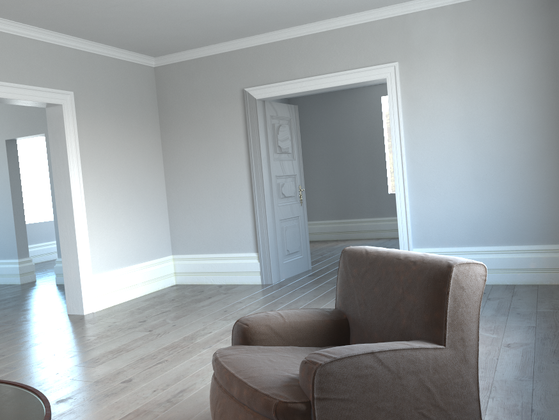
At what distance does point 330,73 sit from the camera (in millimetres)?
5871

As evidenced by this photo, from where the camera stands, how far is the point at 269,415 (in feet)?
6.11

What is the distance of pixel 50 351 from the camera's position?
4308 millimetres

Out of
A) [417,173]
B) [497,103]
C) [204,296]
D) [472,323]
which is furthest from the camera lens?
[204,296]

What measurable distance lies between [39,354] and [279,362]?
109 inches

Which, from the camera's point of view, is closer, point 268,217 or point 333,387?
point 333,387

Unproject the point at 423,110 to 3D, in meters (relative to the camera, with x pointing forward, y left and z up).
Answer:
(5.55, -1.40, 0.97)

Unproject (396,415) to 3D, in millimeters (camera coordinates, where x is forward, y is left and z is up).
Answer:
(1954, -401, -702)

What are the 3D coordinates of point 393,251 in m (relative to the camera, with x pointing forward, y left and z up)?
(2.44, -0.48, -0.18)

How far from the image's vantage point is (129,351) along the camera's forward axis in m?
4.12

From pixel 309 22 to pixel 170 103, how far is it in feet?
6.47

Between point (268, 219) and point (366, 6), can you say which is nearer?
point (366, 6)

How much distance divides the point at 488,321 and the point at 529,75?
237 cm

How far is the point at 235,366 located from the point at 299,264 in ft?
15.7

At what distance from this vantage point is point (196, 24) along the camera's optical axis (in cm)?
554

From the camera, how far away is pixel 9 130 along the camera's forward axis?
7947 mm

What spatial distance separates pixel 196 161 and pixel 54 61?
1.94 meters

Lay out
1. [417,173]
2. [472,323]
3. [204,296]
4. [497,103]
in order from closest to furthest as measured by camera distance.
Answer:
[472,323] → [497,103] → [417,173] → [204,296]

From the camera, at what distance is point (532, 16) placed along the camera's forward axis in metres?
5.09

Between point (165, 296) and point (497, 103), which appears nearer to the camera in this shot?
point (497, 103)

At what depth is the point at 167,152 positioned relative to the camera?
685 centimetres

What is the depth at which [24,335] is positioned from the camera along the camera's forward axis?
490cm

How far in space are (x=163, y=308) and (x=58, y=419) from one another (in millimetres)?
2612
